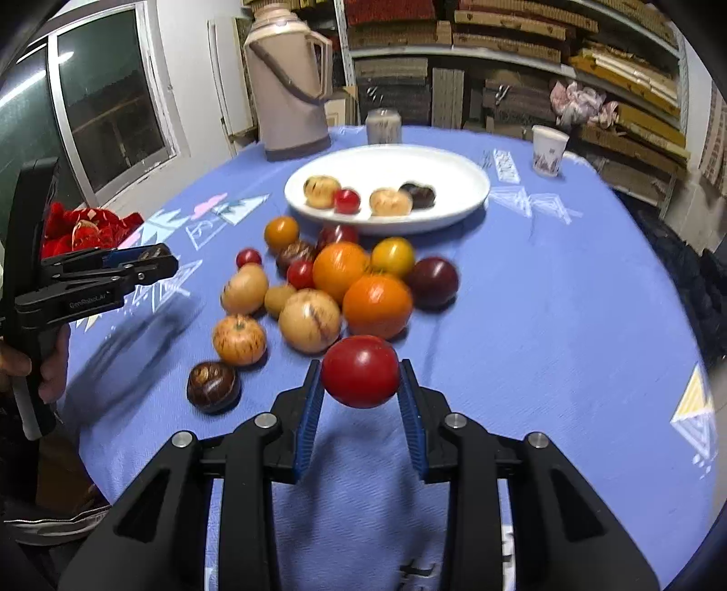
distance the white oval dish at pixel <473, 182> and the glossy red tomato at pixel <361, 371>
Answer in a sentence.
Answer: The distance separating the white oval dish at pixel <473, 182> and the glossy red tomato at pixel <361, 371> is roughly 0.322 metres.
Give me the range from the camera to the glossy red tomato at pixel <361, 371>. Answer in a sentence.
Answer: The glossy red tomato at pixel <361, 371> sits 0.101 metres from the camera.
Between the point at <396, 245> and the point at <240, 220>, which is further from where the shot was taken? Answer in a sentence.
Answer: Comparing the point at <396, 245> and the point at <240, 220>, the more distant object is the point at <240, 220>.
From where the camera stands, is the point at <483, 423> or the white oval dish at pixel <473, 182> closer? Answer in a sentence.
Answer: Looking at the point at <483, 423> and the white oval dish at pixel <473, 182>, what sits nearer the lens is the point at <483, 423>.
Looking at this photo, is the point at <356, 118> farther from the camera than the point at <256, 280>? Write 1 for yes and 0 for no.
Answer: 1
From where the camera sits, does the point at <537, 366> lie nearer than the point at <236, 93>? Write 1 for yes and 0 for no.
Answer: 1
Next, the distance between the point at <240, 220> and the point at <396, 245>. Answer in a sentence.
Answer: Between the point at <240, 220> and the point at <396, 245>, the distance is 0.257 metres.
